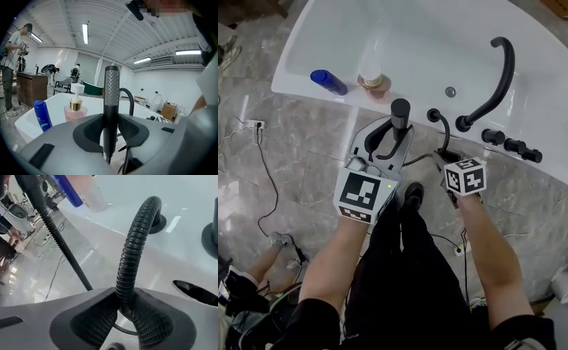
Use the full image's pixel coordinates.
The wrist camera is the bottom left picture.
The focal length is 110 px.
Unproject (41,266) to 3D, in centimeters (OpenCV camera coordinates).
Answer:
(-95.4, 9.4, 150.8)

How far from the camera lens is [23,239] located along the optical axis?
122.07 inches

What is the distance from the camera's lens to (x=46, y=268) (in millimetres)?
1410

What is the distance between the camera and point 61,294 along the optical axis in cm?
104.7

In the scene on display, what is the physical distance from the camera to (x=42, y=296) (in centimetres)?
118.3

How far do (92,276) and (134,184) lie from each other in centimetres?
81.1

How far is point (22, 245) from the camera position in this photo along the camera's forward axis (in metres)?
2.771

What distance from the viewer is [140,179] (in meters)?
0.647

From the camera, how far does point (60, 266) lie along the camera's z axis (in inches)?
50.04

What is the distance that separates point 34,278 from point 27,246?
4.612 ft

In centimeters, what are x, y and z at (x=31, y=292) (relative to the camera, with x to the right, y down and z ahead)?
(-100.1, 42.0, 134.5)

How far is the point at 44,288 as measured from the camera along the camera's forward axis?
122.5 cm

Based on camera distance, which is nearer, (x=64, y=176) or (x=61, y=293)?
(x=64, y=176)

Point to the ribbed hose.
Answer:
(135,248)

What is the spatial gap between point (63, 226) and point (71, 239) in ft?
1.991

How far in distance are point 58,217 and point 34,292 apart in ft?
5.725
